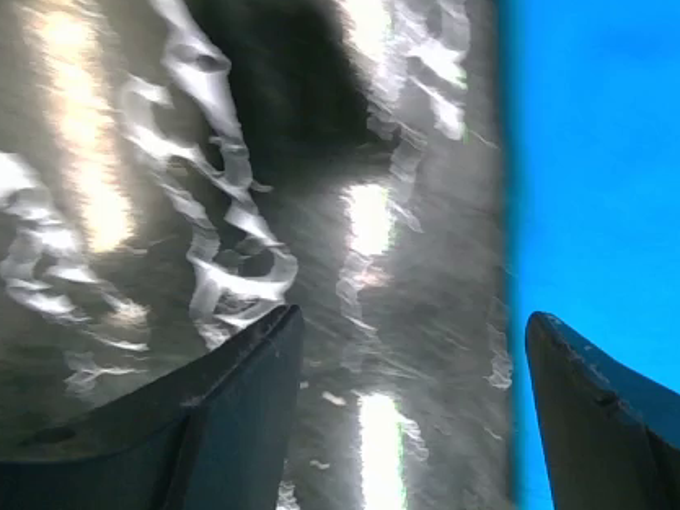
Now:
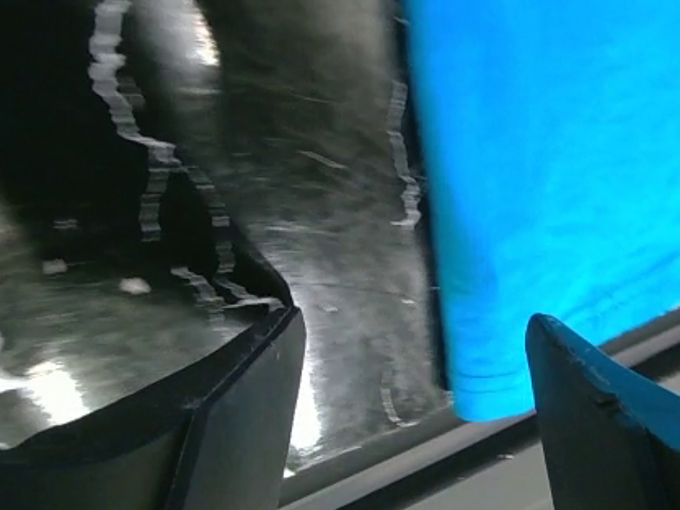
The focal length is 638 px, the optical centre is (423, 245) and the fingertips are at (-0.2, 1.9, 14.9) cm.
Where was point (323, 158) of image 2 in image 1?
[454, 342]
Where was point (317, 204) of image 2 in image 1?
[447, 368]
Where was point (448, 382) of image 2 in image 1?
[517, 497]
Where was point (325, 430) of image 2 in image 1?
out of view
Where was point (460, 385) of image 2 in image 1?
[526, 500]
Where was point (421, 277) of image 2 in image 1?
[507, 422]
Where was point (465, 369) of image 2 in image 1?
[530, 488]
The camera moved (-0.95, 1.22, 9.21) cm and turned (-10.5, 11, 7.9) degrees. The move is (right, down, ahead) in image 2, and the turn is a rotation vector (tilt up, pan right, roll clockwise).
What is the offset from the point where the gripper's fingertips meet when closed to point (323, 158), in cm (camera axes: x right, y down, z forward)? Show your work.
In image 1: (454, 342)
Lens distortion: small
Corrected for the turn = (454, 342) rotated by (10.5, -11, -7.9) degrees = (336, 228)
Parallax in y = 228 - 158 = 70 px
Pixels from centre = 228 - 245 = -17 px
Depth = (focal length * move down - pixels from centre * move ahead) / parallax = (638 * 1.22 - (-17) * 9.21) / 70 = (778.36 - (-156.57)) / 70 = 934.93 / 70 = 13.4 cm
Right of the camera = (x - centre x) * depth / focal length = (323 - 423) * 13.4 / 638 = -2.1 cm
Down from the camera = (y - centre y) * depth / focal length = (158 - 245) * 13.4 / 638 = -1.8 cm
Offset = (right, down, depth) - fingertips = (-2.1, -1.8, 13.4) - (-0.2, 1.9, 14.9) = (-1.9, -3.7, -1.5) cm
Would closing now pinch that exact spot? no
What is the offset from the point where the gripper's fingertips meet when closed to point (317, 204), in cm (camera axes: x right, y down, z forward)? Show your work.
In image 1: (447, 368)
Lens distortion: small
Corrected for the turn = (447, 368) rotated by (10.5, -11, -7.9) degrees = (333, 254)
Parallax in y = 254 - 204 = 50 px
Pixels from centre = 254 - 245 = 9 px
Depth = (focal length * move down - pixels from centre * move ahead) / parallax = (638 * 1.22 - 9 * 9.21) / 50 = (778.36 - 82.89) / 50 = 695.47 / 50 = 13.9 cm
Right of the camera = (x - centre x) * depth / focal length = (317 - 423) * 13.9 / 638 = -2.3 cm
Down from the camera = (y - centre y) * depth / focal length = (204 - 245) * 13.9 / 638 = -0.9 cm
Offset = (right, down, depth) - fingertips = (-2.3, -0.9, 13.9) - (-0.2, 1.9, 14.9) = (-2.1, -2.8, -1.0) cm
Would closing now pinch that exact spot? no
